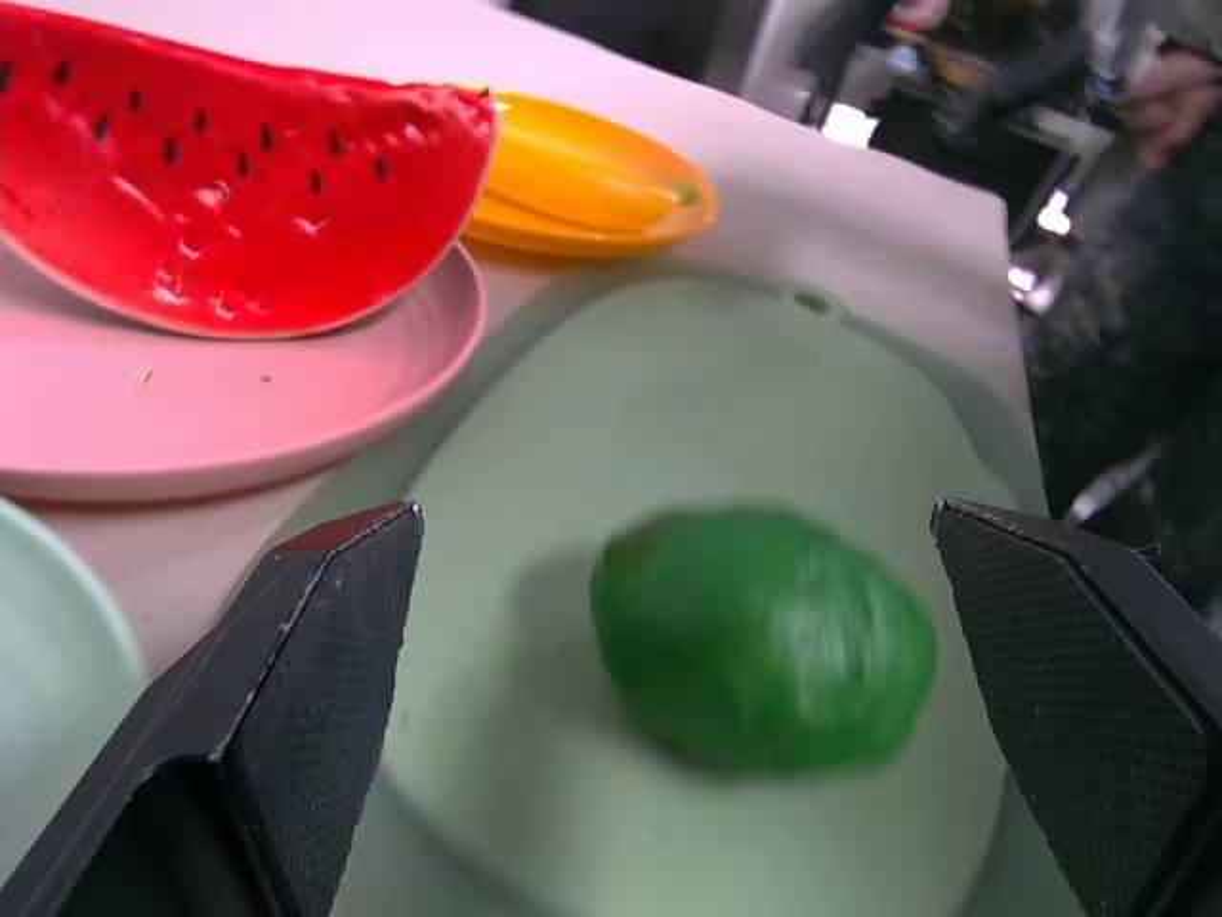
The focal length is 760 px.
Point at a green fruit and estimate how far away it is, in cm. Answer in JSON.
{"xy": [760, 644], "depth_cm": 13.7}
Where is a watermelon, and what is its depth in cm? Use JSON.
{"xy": [214, 195], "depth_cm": 22.1}
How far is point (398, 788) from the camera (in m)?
0.145
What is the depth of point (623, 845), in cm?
14.7
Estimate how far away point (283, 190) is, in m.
0.228
